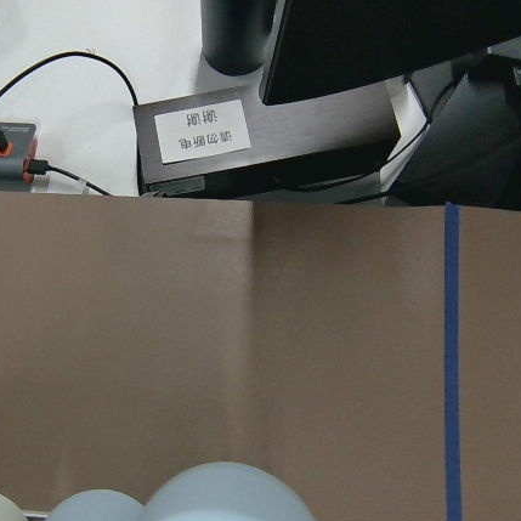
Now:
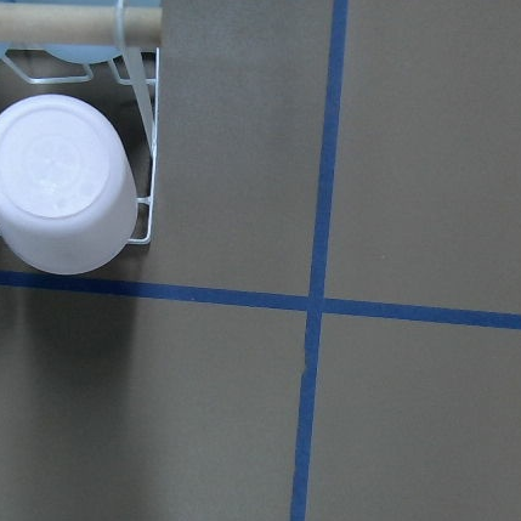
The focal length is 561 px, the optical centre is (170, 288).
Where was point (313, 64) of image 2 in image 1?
out of view
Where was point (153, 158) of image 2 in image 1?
out of view
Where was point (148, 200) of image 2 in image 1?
out of view
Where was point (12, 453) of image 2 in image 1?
out of view
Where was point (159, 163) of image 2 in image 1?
out of view
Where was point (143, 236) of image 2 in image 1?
out of view
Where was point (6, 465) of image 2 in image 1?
out of view
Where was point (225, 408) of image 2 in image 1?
out of view
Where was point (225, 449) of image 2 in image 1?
out of view
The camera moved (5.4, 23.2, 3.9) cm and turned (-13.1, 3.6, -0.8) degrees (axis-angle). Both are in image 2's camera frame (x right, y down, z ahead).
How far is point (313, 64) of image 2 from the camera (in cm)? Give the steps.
Same point in image 1: out of view, so can't triangulate
Depth ~ 37.7 cm
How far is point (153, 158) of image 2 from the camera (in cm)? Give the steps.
Same point in image 1: out of view, so can't triangulate
Depth ~ 36.9 cm
